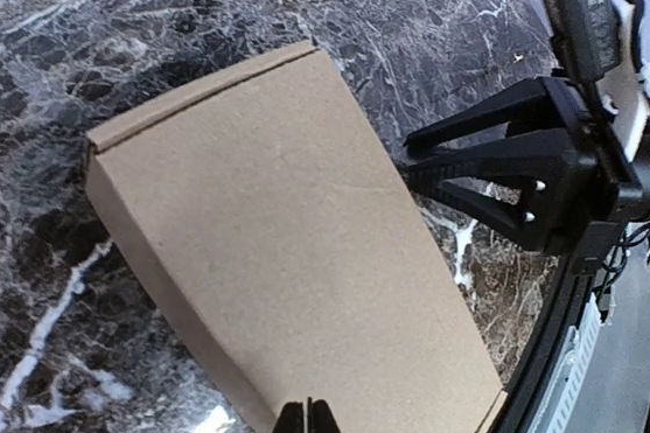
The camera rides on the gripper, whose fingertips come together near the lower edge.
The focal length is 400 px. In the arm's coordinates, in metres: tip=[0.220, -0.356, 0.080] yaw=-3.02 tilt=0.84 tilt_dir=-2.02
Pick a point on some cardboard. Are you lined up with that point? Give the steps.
Cardboard: pixel (249, 191)
Going straight down, the gripper lands at: (258, 395)
Gap right in the picture ≈ -0.009 m
Gap up in the picture ≈ 0.063 m
Picture right, in the arm's axes = (cos(yaw), sin(yaw)) = (cos(-3.02), sin(-3.02)) = (-0.993, -0.121)
Picture up, in the arm's axes = (-sin(yaw), cos(yaw)) = (0.121, -0.993)
Move = gap right × picture right + gap up × picture up = -0.009 × (-0.993, -0.121) + 0.063 × (0.121, -0.993) = (0.017, -0.061) m
New position = tip + move = (0.220, -0.356) + (0.017, -0.061) = (0.237, -0.417) m
Length of the move = √(0.017² + (-0.061)²) = 0.063 m
Lined up (within 0.02 m)? 0.063 ≥ 0.02, so no
